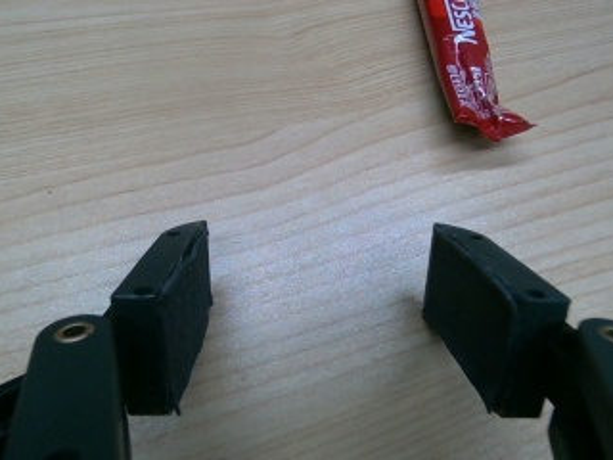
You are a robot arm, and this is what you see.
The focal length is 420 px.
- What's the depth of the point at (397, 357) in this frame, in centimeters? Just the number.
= 10.6
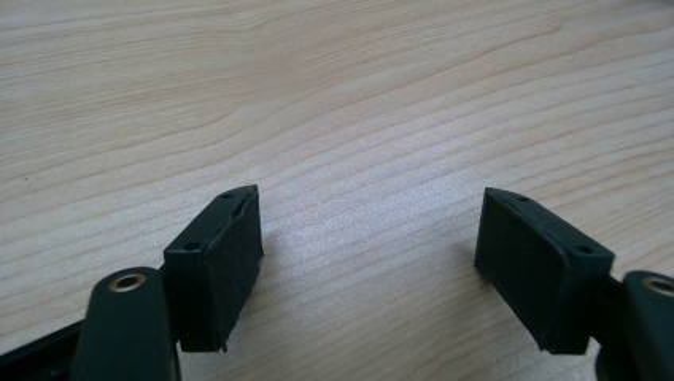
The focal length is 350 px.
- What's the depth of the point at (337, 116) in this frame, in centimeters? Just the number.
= 13.6
